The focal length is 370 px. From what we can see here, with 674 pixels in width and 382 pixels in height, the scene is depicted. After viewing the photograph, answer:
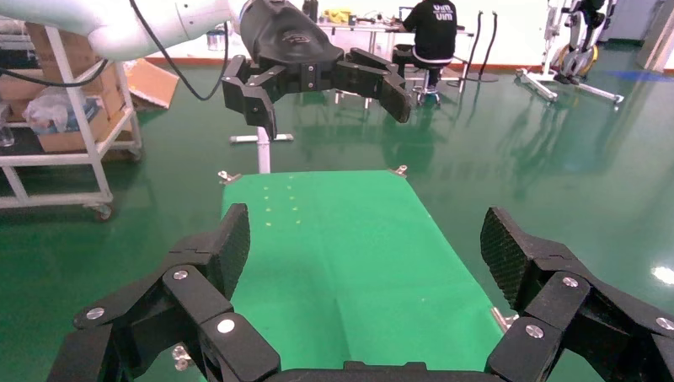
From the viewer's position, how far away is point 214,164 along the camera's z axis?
7.724 feet

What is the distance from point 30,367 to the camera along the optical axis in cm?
121.9

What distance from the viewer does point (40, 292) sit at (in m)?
1.485

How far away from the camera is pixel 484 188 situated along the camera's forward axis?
2.290 m

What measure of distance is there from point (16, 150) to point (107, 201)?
425 millimetres

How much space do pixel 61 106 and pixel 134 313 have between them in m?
1.942

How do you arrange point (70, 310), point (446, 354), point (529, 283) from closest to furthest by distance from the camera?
1. point (529, 283)
2. point (446, 354)
3. point (70, 310)

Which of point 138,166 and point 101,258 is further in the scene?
point 138,166

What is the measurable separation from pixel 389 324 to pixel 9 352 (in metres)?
1.369

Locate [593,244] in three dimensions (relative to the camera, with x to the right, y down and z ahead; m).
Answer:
(1.329, 0.280, 1.855)

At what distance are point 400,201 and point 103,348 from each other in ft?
3.402

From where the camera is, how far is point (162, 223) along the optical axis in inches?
72.96

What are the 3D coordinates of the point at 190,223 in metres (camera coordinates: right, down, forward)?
(-0.732, 0.165, 1.854)

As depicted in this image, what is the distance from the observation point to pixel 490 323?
72.3cm

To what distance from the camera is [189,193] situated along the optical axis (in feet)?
6.805

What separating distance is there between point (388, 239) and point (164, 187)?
164.1cm

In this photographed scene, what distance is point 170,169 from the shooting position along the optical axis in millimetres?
2302

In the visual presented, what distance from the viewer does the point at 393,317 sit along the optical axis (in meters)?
0.743

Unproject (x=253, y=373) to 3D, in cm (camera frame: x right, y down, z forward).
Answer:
(-1.6, 3.5, 7.1)

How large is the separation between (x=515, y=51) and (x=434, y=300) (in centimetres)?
429.3

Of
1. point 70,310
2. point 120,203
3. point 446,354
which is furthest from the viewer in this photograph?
point 120,203

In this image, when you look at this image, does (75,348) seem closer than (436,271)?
Yes
